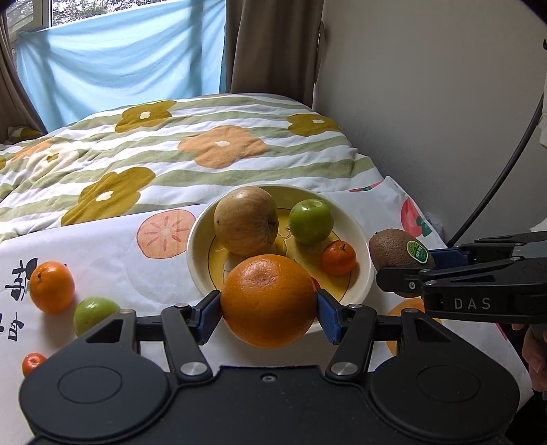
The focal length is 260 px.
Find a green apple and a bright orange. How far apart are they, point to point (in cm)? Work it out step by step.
Green apple: pixel (310, 218), depth ~ 27.7 cm
Bright orange: pixel (268, 303), depth ~ 12.4 cm
Offset in the image plane ~ 7.0 cm
Depth offset = 27.7 - 12.4 = 15.3 cm
Total distance = sqrt(offset in the image plane**2 + depth offset**2) = sqrt(7.0**2 + 15.3**2) = 16.8 cm
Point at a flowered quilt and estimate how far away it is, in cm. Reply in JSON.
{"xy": [166, 153], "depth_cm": 74.1}
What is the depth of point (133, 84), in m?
1.13
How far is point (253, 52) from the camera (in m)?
1.09
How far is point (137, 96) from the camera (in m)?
1.19
